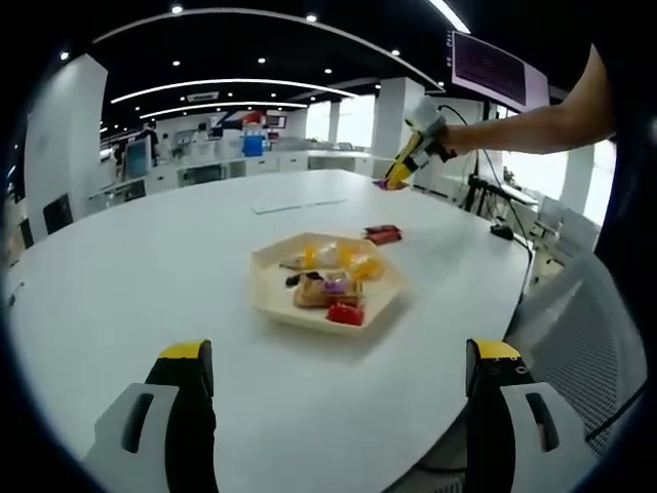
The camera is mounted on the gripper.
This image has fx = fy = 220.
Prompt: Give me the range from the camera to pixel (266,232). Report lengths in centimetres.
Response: 45 cm

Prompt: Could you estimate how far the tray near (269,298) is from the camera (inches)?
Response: 10 in

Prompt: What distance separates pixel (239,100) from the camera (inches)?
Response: 195 in

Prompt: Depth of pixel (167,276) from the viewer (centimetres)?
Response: 27 cm

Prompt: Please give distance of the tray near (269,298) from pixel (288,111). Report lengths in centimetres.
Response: 702 cm

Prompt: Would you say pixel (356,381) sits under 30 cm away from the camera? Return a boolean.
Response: true

